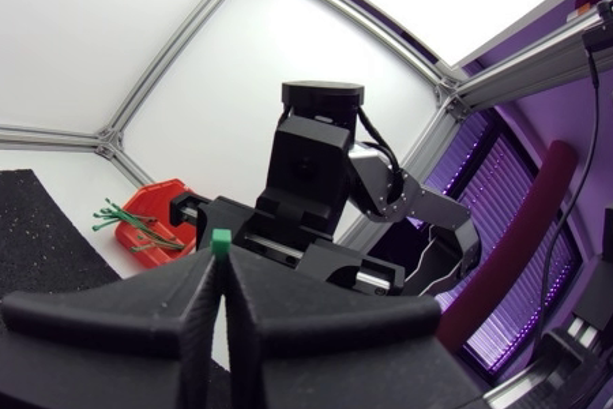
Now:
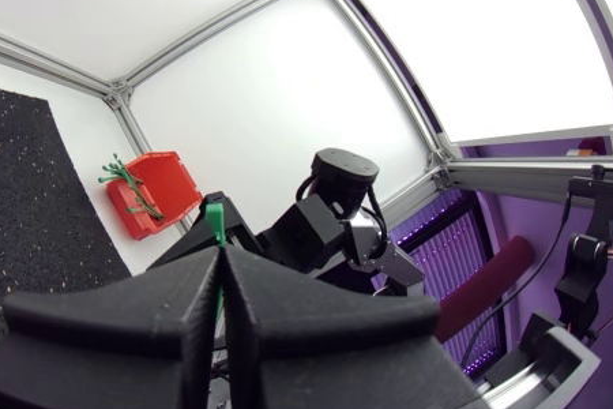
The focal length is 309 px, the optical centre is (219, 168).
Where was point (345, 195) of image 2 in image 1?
moved
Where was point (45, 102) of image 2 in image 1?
[29, 171]
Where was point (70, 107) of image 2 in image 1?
[58, 169]
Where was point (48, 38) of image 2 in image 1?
[16, 111]
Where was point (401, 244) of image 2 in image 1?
[447, 193]
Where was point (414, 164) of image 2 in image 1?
[424, 104]
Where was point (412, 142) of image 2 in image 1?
[412, 83]
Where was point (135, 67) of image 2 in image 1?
[116, 111]
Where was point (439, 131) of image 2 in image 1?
[435, 61]
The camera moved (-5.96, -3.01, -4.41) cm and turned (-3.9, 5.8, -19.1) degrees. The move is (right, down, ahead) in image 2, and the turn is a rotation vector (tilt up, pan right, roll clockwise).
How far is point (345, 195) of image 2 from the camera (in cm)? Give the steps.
In image 1: it moved, so can't triangulate
Depth by eye ≈ 26.6 cm
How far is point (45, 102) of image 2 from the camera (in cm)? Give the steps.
In image 1: (29, 171)
Lens distortion: too large to triangulate
Depth by eye ≈ 52.7 cm
